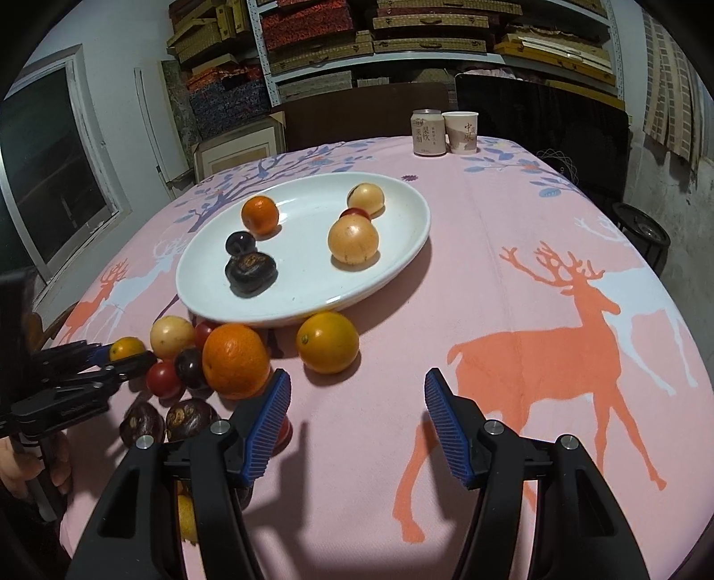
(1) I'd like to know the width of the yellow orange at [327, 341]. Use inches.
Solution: Around 1.4 in across.
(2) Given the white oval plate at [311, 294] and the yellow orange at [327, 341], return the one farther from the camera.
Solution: The white oval plate.
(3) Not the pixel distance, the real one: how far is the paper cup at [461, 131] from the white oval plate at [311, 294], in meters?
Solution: ~0.438 m
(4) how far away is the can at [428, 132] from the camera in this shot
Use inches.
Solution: I'd estimate 16.6 in.
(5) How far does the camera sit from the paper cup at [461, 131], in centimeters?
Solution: 41.4 cm or so.
